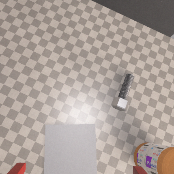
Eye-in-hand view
Distance between the bolt at (123, 95) and the tile at (70, 152) please
Answer: 16.3 cm
Kindly provide the distance between the bottle at (170, 164) and the point at (52, 26).
Answer: 36.8 cm
What is the depth value of the bottle at (170, 164)?
Answer: 26.3 cm
Find the distance between the tile at (70, 152) and the camera.
Answer: 35.6 cm
